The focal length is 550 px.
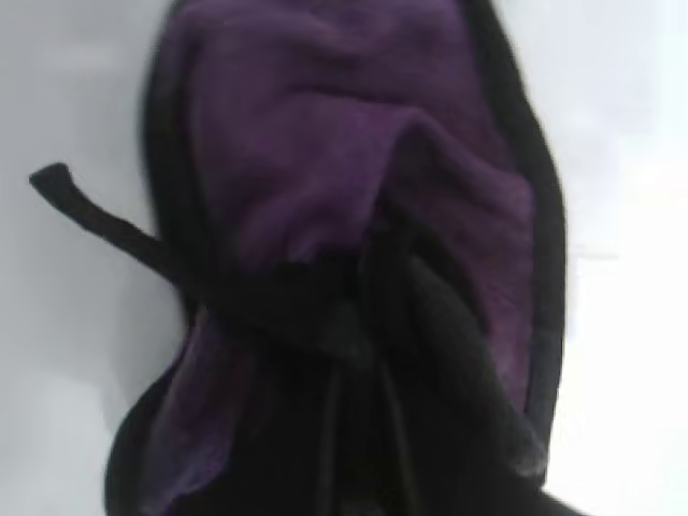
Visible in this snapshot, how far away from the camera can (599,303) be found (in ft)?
0.42

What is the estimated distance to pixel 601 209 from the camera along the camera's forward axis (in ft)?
0.40

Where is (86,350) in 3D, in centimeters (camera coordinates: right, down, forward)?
(-6.2, 2.5, 13.2)

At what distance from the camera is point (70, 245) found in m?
0.13

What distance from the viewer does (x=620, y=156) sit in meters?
0.12

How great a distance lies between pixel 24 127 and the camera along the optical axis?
0.12 meters

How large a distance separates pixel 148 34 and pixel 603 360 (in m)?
0.13

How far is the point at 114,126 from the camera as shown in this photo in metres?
0.12

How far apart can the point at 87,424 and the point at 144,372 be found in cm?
1.9

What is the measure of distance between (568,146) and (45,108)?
0.12m

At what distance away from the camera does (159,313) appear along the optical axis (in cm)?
13.1

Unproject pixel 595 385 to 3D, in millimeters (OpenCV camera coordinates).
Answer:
(58, 33, 130)

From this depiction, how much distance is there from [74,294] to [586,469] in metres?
0.13

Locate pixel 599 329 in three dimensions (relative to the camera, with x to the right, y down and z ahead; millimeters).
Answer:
(58, 19, 128)

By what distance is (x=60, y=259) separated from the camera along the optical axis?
12.9 cm

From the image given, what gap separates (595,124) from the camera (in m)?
0.12

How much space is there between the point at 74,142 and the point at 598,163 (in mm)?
116

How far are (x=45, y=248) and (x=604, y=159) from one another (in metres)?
0.13
